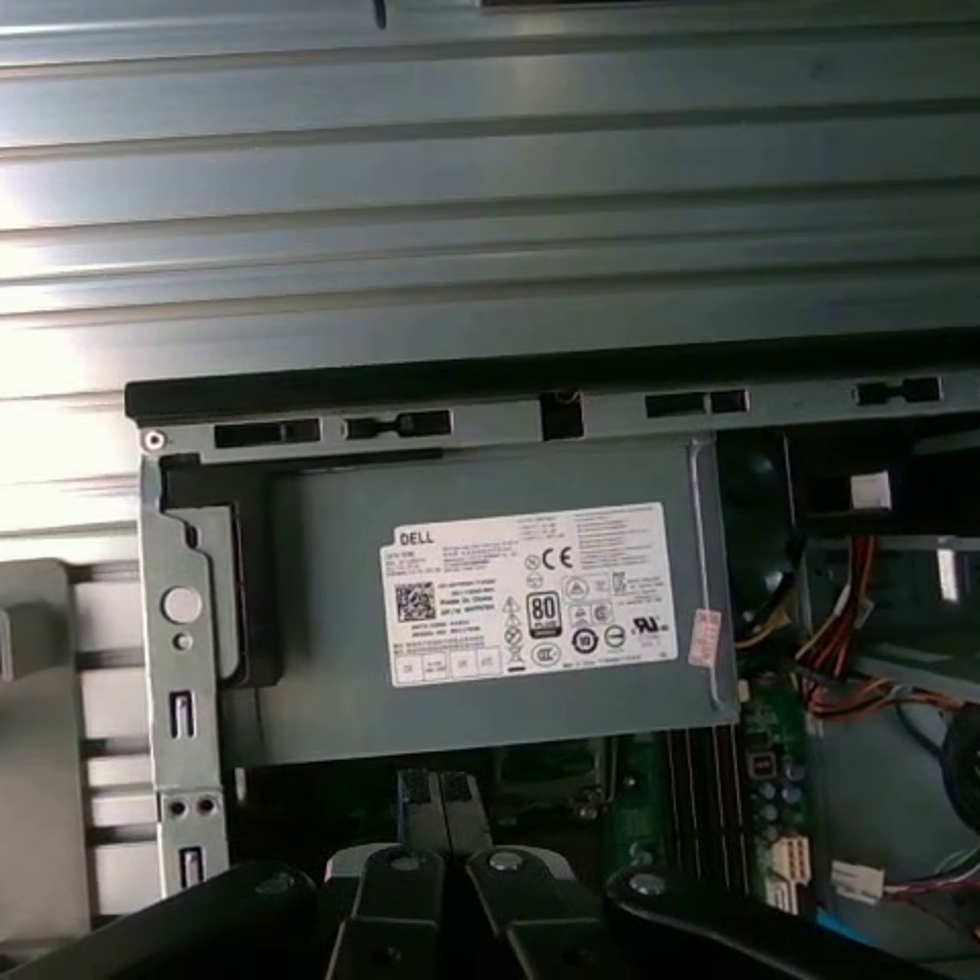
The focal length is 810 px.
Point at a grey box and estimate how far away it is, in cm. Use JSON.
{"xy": [333, 705], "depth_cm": 21.3}
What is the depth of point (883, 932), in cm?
36.4
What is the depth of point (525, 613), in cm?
21.6
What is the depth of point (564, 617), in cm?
21.6
